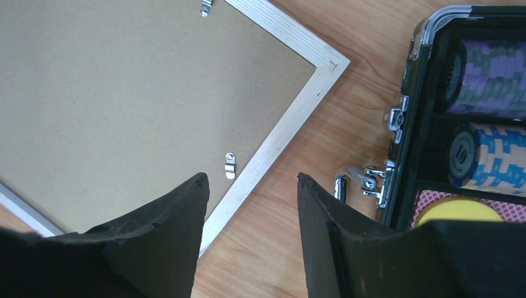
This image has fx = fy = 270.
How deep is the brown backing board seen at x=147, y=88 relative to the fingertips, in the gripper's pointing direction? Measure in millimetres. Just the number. 101
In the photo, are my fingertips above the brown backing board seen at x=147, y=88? no
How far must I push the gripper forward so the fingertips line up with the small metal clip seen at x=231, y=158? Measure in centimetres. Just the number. 5.6
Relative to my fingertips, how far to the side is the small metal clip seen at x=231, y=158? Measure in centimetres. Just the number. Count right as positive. -1.9
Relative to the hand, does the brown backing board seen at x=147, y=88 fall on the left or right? left
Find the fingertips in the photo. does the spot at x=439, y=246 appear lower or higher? lower
